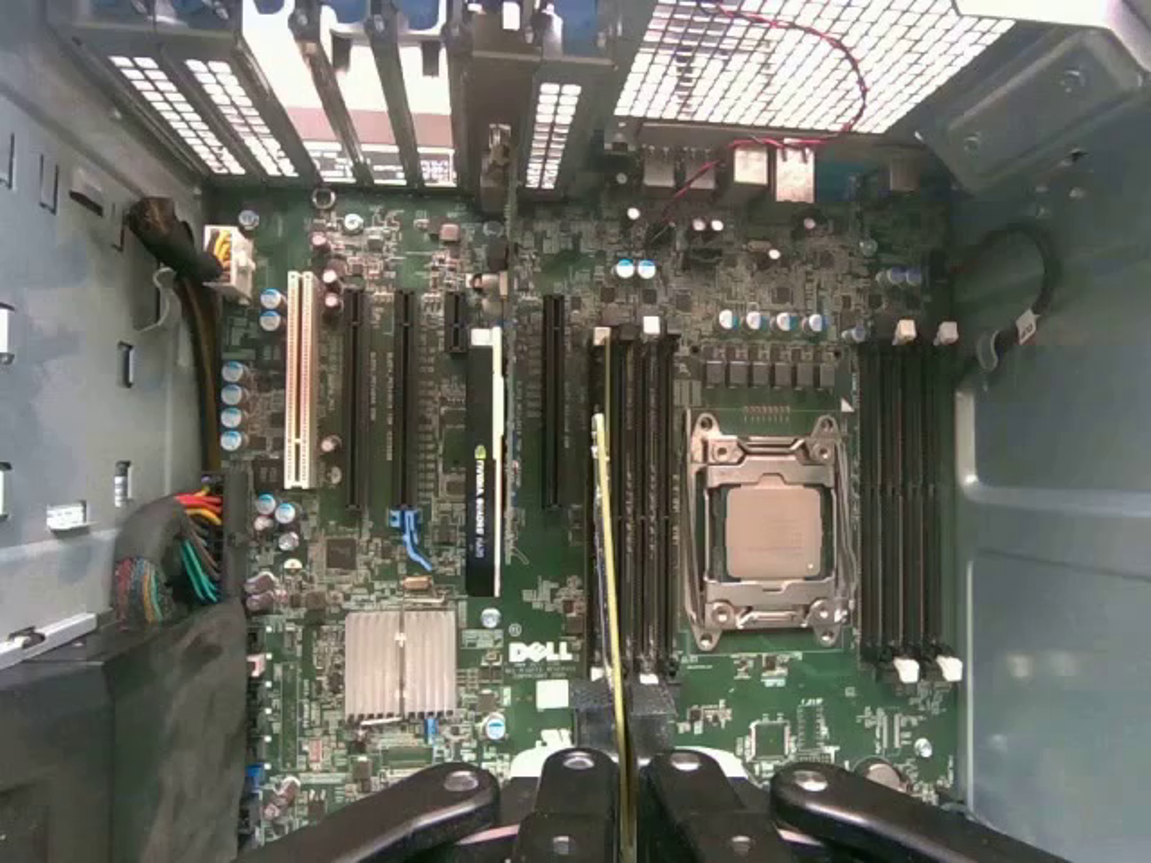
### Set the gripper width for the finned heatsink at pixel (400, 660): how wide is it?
4.4 cm

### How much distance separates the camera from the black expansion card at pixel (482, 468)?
23.3 cm

